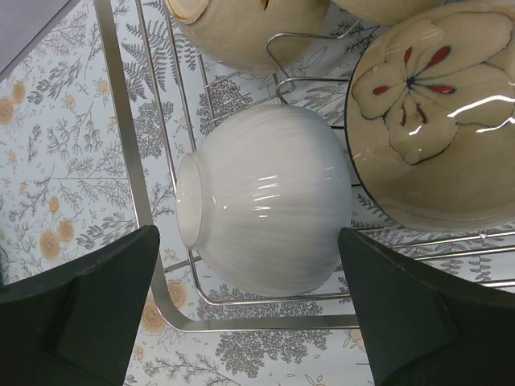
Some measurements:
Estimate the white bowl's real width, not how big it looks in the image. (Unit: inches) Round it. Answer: 4
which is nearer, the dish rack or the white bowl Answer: white bowl
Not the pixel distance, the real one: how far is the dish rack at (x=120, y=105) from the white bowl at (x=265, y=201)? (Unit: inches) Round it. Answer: 5
